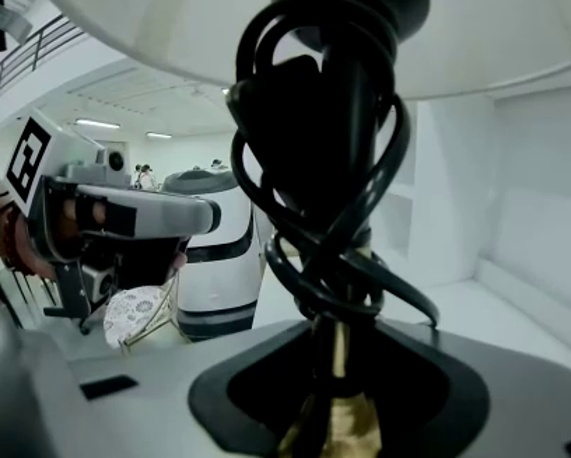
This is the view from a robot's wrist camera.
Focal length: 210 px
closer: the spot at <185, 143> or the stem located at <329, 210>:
the stem located at <329, 210>
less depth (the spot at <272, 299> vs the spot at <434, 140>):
the spot at <434, 140>
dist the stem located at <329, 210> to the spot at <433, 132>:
39.3 centimetres
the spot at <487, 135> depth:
30.7 centimetres
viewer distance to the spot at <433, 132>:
31.9 centimetres
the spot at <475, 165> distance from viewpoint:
33.0 centimetres
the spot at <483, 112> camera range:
29.3 centimetres
